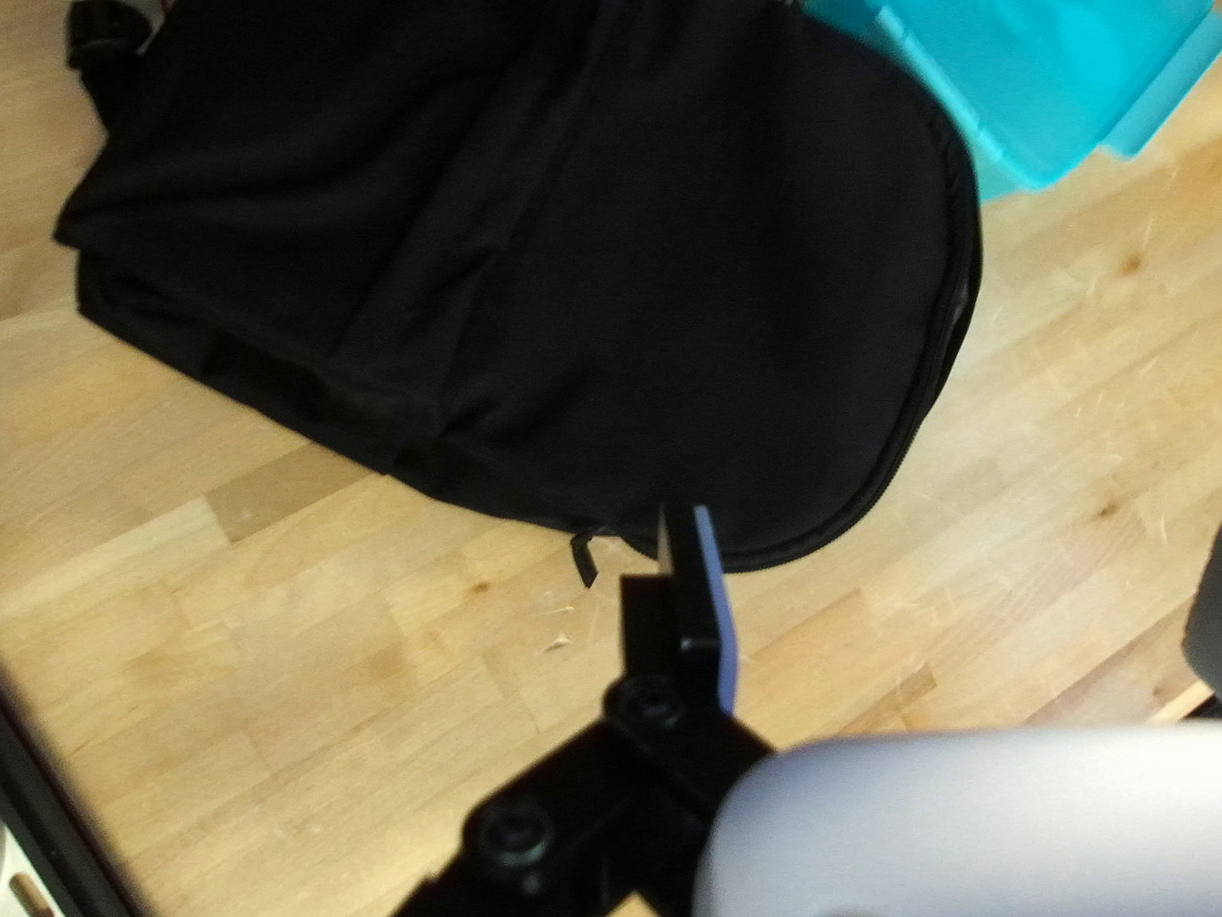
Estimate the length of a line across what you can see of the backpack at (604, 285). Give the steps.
True size ≈ 41.7 cm
Opposite edges: (77, 285), (978, 285)
Apparent size = 978 - 77 = 901 px
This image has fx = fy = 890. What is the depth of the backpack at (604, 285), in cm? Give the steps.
Distance from the camera = focal length × true size / apparent size = 890 × 41.7 / 901 = 41.2 cm
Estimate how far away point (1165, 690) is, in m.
0.626
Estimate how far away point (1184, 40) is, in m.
0.530
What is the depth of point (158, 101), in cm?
36.5
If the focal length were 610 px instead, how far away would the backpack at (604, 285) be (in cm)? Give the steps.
Distance from the camera = focal length × true size / apparent size = 610 × 41.7 / 901 = 28.2 cm
